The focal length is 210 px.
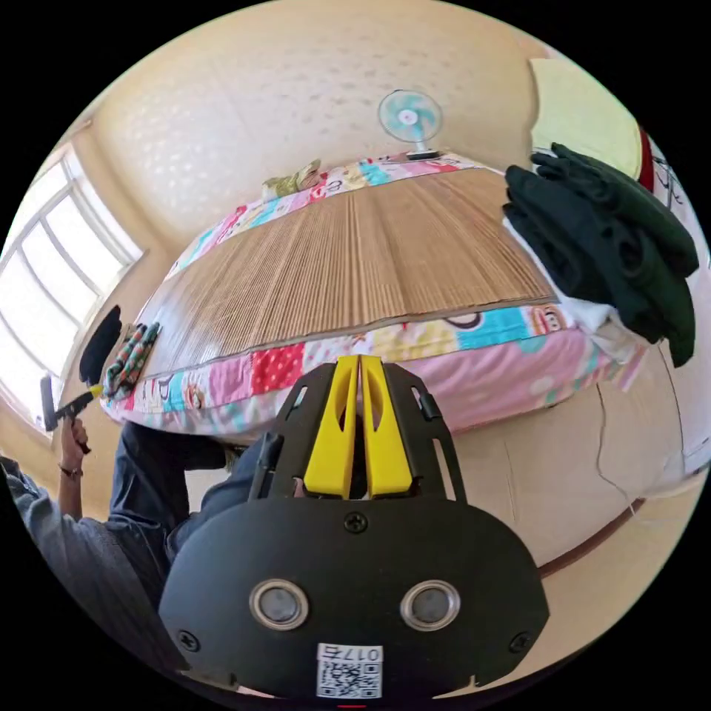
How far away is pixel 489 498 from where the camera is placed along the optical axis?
693 millimetres

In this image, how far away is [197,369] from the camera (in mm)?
453

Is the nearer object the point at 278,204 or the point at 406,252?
the point at 406,252

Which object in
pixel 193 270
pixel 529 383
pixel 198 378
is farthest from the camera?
pixel 193 270

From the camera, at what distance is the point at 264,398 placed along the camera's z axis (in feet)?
1.245

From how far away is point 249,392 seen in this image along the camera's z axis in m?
0.384

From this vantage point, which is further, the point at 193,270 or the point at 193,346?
the point at 193,270

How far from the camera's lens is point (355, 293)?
415 millimetres

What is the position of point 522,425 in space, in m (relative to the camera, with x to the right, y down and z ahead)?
(0.807, 0.303, 0.794)

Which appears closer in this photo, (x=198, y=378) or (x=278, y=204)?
(x=198, y=378)

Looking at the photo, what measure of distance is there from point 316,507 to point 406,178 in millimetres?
1205

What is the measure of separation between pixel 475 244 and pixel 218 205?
223.3 cm

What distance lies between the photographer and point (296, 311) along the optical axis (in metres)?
0.439

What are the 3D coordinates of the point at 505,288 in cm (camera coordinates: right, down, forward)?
(28.3, -14.1, 32.1)

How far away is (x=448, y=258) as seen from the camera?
399 mm

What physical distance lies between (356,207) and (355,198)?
0.138 m

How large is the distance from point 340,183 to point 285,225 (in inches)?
21.68

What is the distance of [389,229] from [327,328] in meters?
0.380

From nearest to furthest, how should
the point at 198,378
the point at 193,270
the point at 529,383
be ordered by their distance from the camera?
the point at 529,383, the point at 198,378, the point at 193,270

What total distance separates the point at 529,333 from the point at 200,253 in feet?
5.942

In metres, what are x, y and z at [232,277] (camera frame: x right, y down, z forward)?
(-0.477, -0.328, 0.678)

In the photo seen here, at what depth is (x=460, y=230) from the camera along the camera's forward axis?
445mm

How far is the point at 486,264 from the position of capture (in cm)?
36.3
